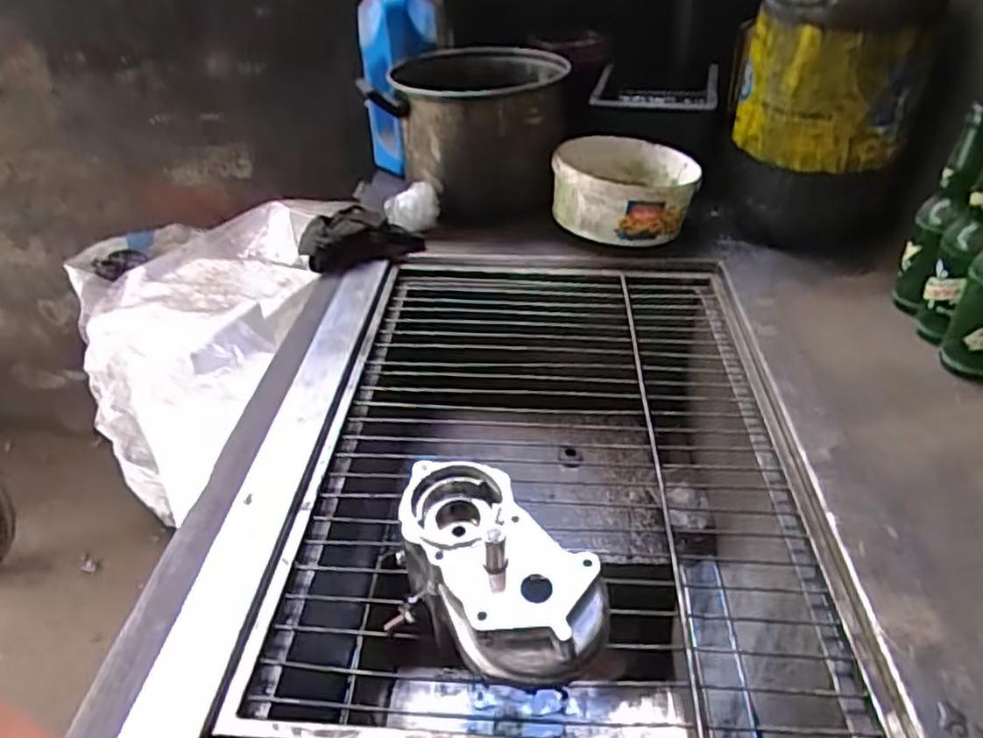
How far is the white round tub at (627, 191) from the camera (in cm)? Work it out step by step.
Opposite edges: (553, 183), (701, 183)
Actual size ≈ 20.5 cm
Size in the image = 701 - 553 = 148 px
Focal length ≈ 680 px
Depth = focal length × actual size / size in the image = 680 × 20.5 / 148 = 94.2 cm
